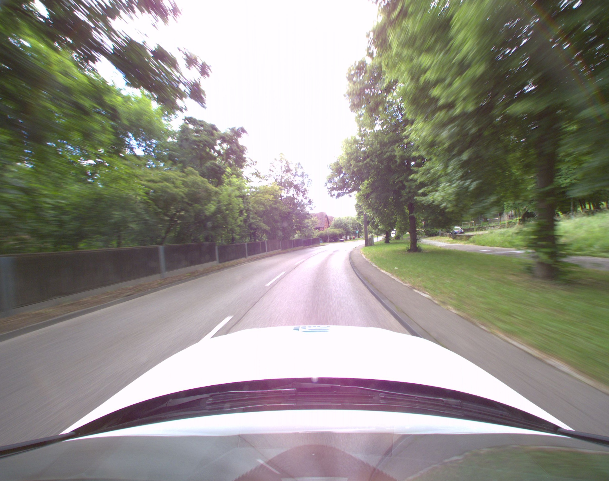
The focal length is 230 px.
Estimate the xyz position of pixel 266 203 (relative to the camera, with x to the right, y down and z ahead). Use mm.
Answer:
(-4009, -3258, 21410)

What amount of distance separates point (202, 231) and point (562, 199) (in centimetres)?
1405

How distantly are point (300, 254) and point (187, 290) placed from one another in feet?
46.9

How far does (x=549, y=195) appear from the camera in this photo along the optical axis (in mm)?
5191

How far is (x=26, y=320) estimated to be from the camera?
4.06m

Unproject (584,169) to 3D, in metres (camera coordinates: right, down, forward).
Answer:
(4.49, -1.12, 3.71)

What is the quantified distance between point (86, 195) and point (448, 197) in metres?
12.5

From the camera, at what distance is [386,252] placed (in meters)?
16.4

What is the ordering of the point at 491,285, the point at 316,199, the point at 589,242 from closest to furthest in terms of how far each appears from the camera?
the point at 491,285 < the point at 589,242 < the point at 316,199

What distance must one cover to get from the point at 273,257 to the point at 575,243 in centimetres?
1747

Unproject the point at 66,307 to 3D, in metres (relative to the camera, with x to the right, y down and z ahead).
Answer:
(-5.14, 1.44, 4.83)

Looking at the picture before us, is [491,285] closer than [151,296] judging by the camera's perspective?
Yes

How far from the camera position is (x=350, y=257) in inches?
660

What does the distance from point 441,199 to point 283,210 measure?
1717 cm

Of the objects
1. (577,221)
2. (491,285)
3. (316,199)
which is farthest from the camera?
(316,199)

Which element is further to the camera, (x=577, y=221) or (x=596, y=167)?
(x=577, y=221)

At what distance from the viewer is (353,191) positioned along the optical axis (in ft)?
47.7

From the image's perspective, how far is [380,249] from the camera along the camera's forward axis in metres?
19.6

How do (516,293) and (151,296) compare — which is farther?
(151,296)

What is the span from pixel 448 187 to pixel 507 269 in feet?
10.1

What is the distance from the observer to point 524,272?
590cm

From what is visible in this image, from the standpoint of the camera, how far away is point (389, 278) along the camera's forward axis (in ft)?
24.7

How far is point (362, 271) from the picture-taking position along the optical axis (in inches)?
375
